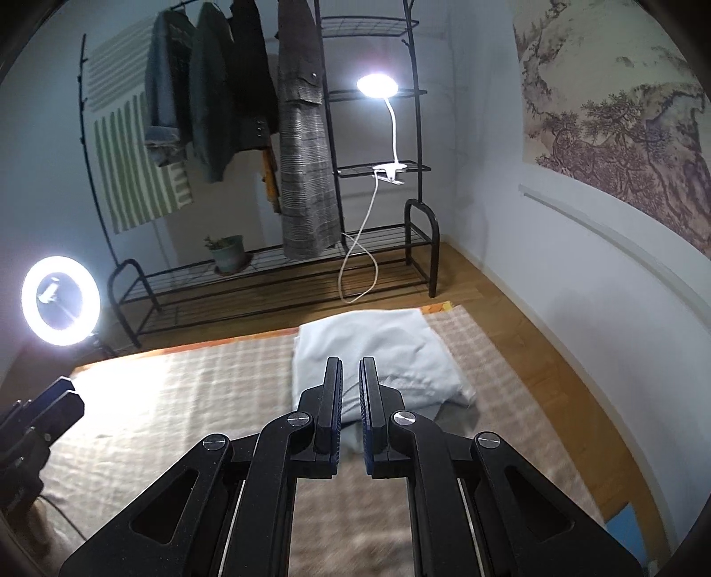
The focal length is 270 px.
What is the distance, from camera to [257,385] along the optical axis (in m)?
0.427

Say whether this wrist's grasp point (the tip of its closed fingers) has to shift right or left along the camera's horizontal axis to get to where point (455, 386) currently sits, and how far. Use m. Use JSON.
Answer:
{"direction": "right", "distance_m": 0.141}

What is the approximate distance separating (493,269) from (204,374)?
1.205m

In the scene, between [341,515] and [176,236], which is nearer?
[341,515]

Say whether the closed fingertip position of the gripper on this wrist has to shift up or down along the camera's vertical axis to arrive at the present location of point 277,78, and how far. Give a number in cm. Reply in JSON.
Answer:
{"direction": "up", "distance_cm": 60.0}

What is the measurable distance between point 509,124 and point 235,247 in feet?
3.796

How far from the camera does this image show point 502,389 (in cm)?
36.8

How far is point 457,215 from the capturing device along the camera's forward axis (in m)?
1.401

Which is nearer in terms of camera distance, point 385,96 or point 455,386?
point 455,386

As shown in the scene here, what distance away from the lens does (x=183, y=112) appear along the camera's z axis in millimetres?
527

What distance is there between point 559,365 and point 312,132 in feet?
3.506

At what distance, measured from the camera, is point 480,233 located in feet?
3.961

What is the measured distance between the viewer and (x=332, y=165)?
0.881 metres

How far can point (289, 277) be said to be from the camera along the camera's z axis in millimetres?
1341

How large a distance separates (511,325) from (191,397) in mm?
1029

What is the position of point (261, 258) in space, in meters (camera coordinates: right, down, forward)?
(-0.378, -0.152, 1.106)

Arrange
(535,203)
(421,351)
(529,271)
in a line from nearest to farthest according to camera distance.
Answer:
(421,351) < (535,203) < (529,271)

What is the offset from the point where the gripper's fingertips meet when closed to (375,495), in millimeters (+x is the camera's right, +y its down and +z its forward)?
(28, 203, 135)

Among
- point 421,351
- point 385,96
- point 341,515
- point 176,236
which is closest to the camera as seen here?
point 341,515

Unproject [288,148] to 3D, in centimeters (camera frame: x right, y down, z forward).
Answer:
(-16.5, -38.6, 63.9)

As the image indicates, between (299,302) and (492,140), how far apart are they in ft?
3.592

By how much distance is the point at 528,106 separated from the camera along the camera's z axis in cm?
62.3

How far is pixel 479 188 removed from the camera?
1115 millimetres

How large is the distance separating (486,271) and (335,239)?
76.6 centimetres

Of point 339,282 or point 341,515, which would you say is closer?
point 341,515

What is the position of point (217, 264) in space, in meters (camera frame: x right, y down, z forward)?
(-0.531, -0.122, 0.993)

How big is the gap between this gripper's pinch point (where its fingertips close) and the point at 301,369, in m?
0.261
